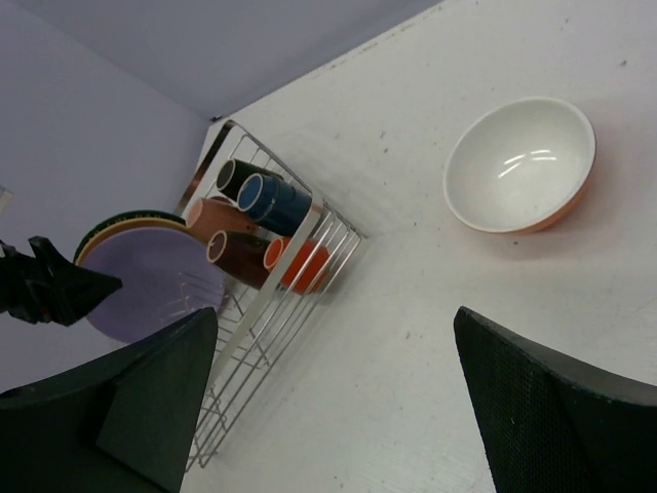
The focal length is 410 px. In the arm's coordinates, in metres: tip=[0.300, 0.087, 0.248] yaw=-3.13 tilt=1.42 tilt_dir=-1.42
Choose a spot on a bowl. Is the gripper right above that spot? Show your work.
Bowl: pixel (518, 168)
Spot straight below the gripper: (547, 384)
Offset right in the image ~ 0.024 m (measured in the arm's xy plane; from this camera angle, the point appears left of the landing spot)
Offset up in the image ~ 0.176 m
Image right, in the arm's axes = (cos(yaw), sin(yaw)) = (cos(-3.13), sin(-3.13)) = (-1.000, -0.012)
Image up, in the arm's axes = (-sin(yaw), cos(yaw)) = (0.012, -1.000)
Move = offset right * image right + offset up * image up = 0.024 * (-1.000, -0.012) + 0.176 * (0.012, -1.000) = (-0.022, -0.176) m
Target = tip + move = (0.300, 0.087) + (-0.022, -0.176) = (0.278, -0.089) m
Distance to move = sqrt((-0.022)**2 + (-0.176)**2) = 0.177 m
Lined up (within 0.02 m)? 0.177 >= 0.02, so no
